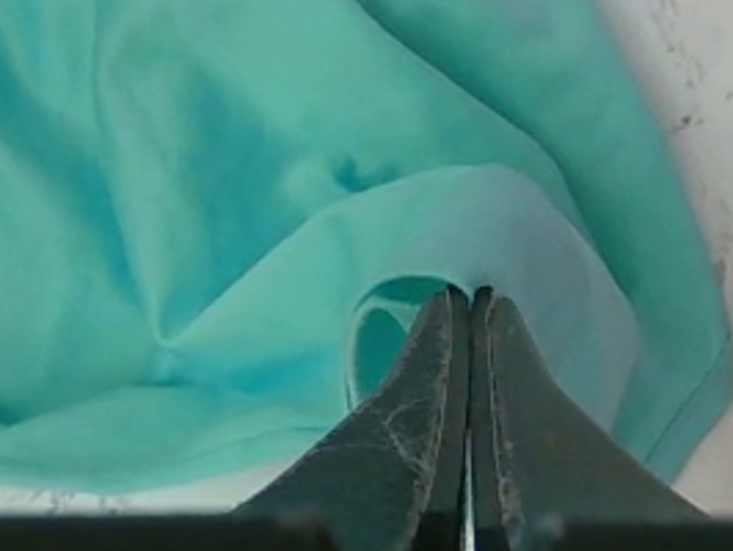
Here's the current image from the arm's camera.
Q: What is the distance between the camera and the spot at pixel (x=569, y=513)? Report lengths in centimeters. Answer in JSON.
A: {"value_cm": 7.9}
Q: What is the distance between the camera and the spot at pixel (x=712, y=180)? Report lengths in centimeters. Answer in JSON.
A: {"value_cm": 36.8}
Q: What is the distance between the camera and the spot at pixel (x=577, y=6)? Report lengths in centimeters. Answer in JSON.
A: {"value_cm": 37.2}
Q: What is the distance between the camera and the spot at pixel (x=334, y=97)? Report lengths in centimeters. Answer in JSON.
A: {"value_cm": 34.3}
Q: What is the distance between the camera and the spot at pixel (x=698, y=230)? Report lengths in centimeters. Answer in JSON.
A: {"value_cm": 36.6}
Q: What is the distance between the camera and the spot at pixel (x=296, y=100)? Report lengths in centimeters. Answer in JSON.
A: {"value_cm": 34.7}
